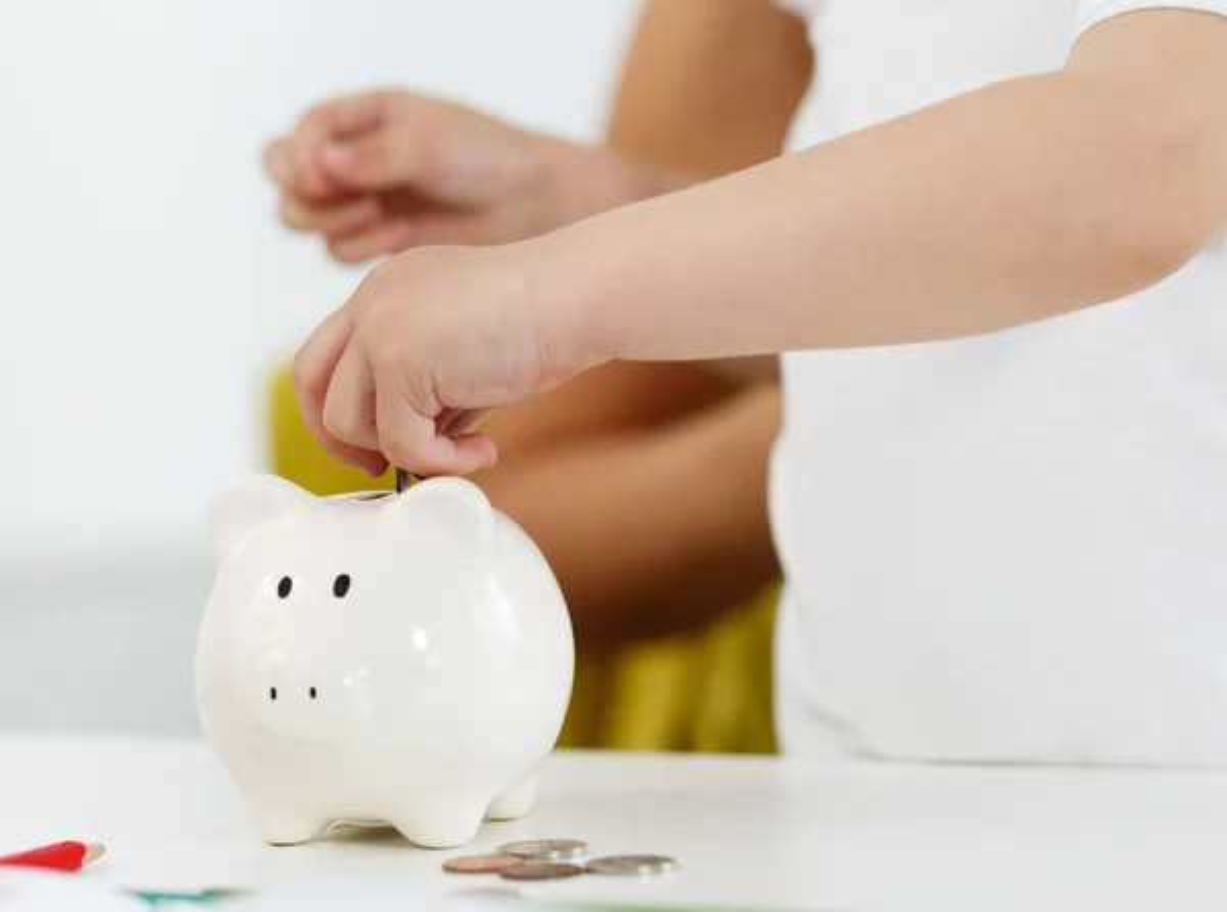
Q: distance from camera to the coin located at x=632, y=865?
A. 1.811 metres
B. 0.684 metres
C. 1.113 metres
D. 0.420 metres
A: B.
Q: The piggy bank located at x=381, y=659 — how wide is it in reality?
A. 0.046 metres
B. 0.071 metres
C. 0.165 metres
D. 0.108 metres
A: D.
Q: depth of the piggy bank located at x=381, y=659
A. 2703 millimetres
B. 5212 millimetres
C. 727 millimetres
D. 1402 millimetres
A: C.
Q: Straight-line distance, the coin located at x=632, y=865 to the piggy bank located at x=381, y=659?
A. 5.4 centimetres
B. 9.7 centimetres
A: B.
